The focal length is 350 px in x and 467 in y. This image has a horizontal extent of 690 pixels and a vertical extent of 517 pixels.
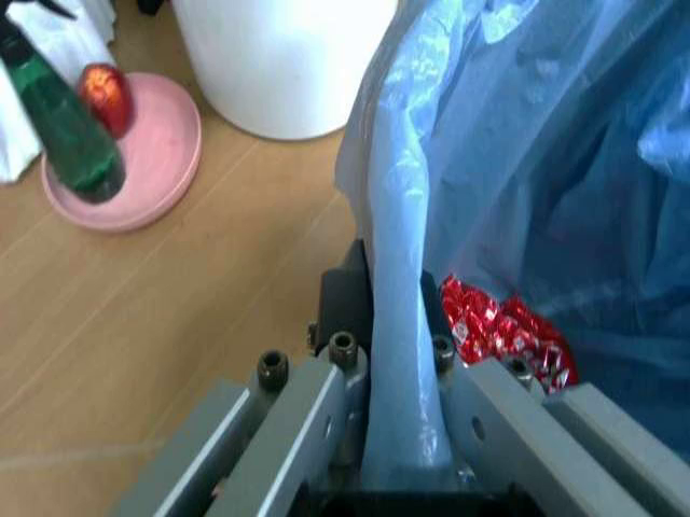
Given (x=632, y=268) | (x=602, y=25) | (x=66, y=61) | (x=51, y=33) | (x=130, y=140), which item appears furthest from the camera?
(x=130, y=140)

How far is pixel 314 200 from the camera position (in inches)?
20.65

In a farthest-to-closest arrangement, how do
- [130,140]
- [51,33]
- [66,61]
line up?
1. [130,140]
2. [66,61]
3. [51,33]

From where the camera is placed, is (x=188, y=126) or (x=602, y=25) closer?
(x=602, y=25)

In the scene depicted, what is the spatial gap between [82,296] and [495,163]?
1.632 ft

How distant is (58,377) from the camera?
16.23 inches

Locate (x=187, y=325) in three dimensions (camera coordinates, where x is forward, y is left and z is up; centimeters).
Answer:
(44.6, 19.9, -6.3)

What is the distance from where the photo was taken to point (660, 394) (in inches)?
7.93

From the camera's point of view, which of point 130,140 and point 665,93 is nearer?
point 665,93

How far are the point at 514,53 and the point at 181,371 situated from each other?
1.380 feet

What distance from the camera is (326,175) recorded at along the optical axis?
21.32 inches

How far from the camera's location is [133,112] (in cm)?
53.4

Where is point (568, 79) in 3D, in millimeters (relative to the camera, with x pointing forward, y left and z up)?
(170, -110, 66)

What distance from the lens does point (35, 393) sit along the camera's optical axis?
405 millimetres

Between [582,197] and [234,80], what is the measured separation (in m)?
0.444

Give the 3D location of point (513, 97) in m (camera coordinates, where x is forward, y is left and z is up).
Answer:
(0.178, -0.087, 0.062)

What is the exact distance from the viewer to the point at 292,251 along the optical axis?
49.4 cm

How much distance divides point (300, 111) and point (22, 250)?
403 mm

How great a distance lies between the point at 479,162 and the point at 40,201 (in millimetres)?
587

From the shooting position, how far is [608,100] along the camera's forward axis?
0.582ft

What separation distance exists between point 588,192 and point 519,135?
0.187 ft

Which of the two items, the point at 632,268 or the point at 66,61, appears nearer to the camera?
the point at 632,268

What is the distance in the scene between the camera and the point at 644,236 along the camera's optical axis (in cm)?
19.7
